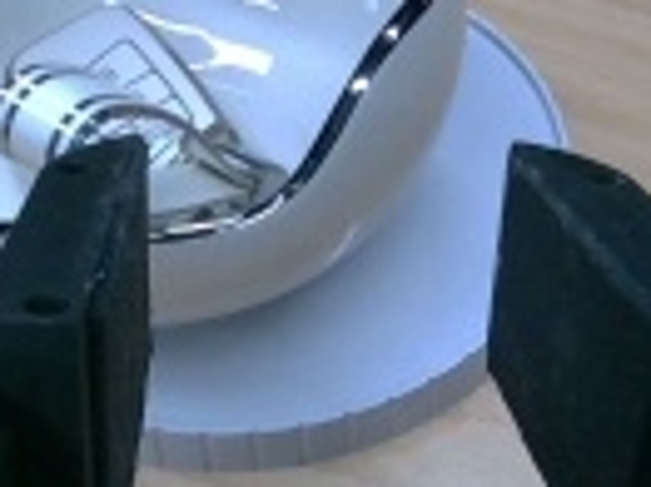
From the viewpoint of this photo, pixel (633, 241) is 3.5 in away.
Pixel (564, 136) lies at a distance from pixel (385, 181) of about 3.5 in.
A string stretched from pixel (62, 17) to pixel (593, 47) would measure 6.1 in.
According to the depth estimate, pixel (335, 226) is 7.9 in from the camera.
